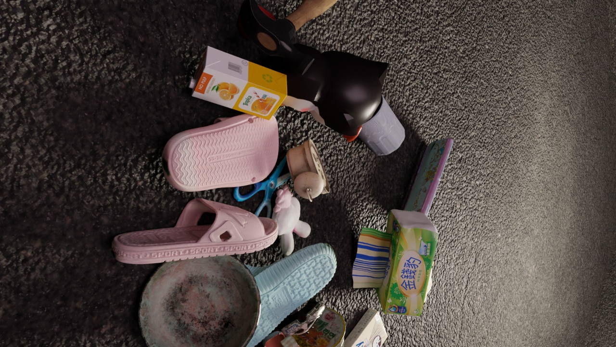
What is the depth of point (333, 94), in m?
0.628
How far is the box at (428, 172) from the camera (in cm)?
101.3
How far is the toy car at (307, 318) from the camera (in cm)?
73.4
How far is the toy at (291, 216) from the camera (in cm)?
73.4
